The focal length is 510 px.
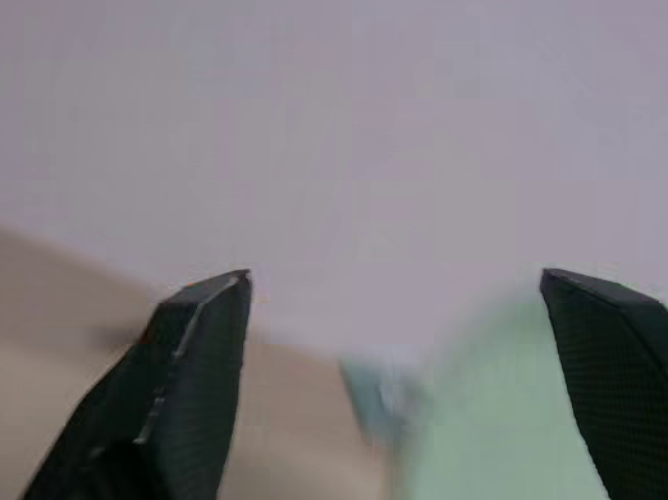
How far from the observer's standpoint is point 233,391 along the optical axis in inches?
3.53

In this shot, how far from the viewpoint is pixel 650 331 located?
0.224 ft

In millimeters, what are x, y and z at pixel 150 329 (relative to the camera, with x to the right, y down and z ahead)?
(-26, 11, 72)

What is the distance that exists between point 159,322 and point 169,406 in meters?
0.01

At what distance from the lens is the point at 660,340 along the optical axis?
0.07 metres

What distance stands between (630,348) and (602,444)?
0.058 ft

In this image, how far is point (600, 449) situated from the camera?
77 millimetres

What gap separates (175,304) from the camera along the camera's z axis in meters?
0.08

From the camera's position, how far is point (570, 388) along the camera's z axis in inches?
3.47

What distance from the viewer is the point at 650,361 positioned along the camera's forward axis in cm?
6.5

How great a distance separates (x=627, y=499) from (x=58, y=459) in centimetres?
7.5

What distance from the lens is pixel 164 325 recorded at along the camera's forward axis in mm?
72

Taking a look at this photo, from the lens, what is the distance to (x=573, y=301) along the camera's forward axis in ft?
0.28

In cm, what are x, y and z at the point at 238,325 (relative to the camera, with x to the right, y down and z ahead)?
(-1.8, 1.4, 9.6)

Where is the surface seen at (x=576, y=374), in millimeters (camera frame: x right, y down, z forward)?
(42, 21, 86)
